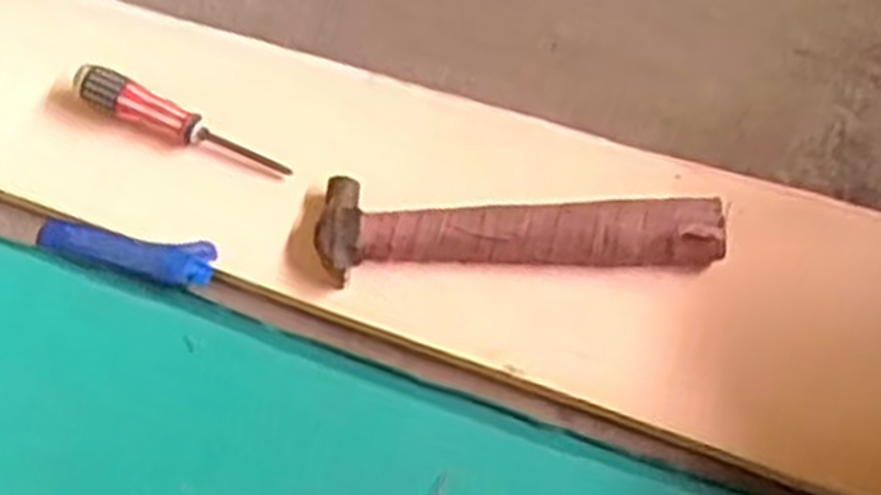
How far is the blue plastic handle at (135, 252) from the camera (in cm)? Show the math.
Edges: (36, 240), (214, 267)
Real size across the view ≈ 12.2 cm
Size in the image = √((214 − 36)² + (267 − 240)²) = 180 px
Focal length ≈ 1150 px
Distance = focal length × real size ÷ size in the image = 1150 × 12.2 ÷ 180 = 77.9 cm
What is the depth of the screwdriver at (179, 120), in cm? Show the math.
Edges: (75, 72), (286, 176)
Real size across the view ≈ 17.3 cm
Size in the image = √((286 − 75)² + (176 − 72)²) = 235 px
Distance = focal length × real size ÷ size in the image = 1150 × 17.3 ÷ 235 = 84.7 cm
